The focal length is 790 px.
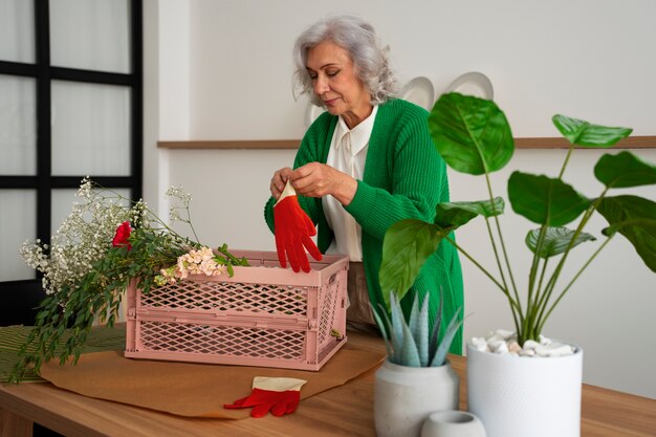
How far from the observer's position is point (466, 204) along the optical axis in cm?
119

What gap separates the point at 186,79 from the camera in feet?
16.5

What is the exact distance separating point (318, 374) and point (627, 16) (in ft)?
6.96

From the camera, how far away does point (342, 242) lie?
2119 mm

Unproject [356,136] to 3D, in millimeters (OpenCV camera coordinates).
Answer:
(78, -221, 2135)

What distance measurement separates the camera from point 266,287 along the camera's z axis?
1.65 meters

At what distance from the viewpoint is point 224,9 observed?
15.6 ft

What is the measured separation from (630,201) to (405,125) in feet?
3.16

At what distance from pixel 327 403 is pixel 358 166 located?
87cm

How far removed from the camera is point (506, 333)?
1.22 m

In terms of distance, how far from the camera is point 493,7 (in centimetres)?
341

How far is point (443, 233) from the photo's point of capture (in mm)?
1254

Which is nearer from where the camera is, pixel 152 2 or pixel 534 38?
pixel 534 38

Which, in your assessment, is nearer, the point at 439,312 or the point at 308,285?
the point at 439,312

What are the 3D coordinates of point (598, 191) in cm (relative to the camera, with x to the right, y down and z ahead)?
(105, -11, 308)

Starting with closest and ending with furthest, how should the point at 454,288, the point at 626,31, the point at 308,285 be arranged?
1. the point at 308,285
2. the point at 454,288
3. the point at 626,31

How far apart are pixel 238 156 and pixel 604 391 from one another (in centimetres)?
333

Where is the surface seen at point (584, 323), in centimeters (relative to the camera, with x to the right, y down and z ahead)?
(103, 42, 318)

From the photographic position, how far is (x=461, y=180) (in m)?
3.55

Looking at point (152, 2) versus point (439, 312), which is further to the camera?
point (152, 2)

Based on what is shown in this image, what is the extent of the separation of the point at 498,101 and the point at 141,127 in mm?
2552

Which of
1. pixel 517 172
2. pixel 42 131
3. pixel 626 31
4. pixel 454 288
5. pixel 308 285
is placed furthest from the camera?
pixel 42 131

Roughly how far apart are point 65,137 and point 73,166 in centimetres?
18
